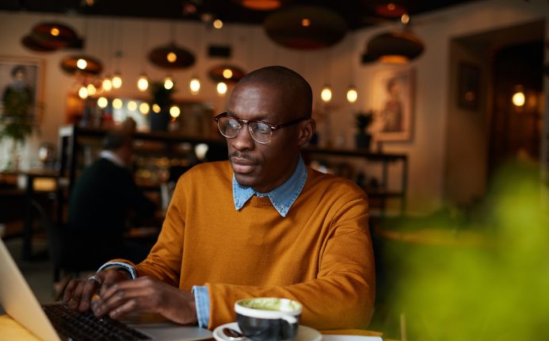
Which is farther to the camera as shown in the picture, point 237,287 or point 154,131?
point 154,131

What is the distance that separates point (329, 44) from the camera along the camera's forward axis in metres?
4.27

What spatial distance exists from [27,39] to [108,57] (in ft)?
13.2

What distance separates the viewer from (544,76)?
7.90 metres

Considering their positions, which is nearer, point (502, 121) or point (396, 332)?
point (396, 332)

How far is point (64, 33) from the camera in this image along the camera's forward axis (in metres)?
4.77

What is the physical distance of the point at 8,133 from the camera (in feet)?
30.4

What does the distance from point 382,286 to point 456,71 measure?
7.16 metres

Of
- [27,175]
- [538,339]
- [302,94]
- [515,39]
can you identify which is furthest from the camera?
[515,39]

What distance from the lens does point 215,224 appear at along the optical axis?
142 centimetres

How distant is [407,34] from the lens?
470cm

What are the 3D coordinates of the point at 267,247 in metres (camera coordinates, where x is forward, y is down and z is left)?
(1.39, 0.19, 0.02)

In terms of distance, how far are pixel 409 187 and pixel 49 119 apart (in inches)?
260

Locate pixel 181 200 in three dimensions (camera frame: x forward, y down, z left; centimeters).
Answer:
(149, 8, 25)

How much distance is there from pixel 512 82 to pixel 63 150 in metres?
7.33

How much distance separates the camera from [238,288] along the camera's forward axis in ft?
3.42

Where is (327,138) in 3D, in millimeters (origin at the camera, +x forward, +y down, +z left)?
(10234, -586, -978)

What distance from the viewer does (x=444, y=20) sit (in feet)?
28.0

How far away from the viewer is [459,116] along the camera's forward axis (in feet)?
28.5

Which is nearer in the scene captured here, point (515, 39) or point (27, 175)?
point (27, 175)

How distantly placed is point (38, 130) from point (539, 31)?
8479mm

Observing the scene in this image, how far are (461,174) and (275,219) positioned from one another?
26.2 feet

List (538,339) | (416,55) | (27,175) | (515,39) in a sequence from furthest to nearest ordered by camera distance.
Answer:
(515,39) > (27,175) > (416,55) > (538,339)
